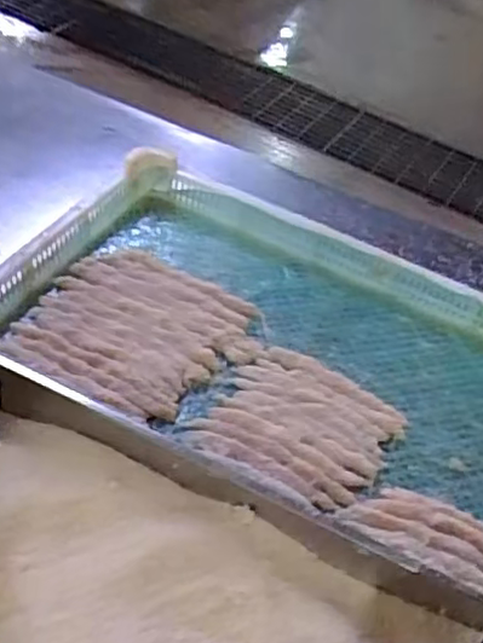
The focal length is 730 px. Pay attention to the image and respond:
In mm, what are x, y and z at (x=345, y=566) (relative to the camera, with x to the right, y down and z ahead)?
(82, 193, 564)

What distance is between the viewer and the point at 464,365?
31.69 inches

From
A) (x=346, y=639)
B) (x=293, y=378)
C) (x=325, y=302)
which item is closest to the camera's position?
(x=346, y=639)

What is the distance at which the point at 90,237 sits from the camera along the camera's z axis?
2.821 feet

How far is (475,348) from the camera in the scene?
826 mm

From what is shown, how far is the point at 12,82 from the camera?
114.3cm

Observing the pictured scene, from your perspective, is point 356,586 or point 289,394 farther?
point 289,394

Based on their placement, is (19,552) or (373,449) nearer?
(19,552)

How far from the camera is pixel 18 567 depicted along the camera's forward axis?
54.5 centimetres

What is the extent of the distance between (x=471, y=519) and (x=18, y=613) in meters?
0.390

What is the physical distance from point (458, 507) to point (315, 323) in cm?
25.3

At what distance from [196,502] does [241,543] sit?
4.9 cm

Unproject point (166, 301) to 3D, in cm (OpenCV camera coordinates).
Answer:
(-8.0, -2.1, 78.0)

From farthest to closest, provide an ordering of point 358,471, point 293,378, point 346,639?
point 293,378 → point 358,471 → point 346,639

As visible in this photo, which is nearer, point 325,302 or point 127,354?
point 127,354

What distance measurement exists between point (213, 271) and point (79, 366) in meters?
0.219

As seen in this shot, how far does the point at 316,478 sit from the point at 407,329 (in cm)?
25.7

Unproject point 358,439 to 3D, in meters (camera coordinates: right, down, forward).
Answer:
(0.112, 0.112, 0.687)

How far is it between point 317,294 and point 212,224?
0.168 m

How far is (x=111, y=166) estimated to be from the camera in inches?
40.05

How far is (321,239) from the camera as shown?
0.872 m

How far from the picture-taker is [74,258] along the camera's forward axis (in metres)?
0.832

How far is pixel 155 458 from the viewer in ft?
1.922
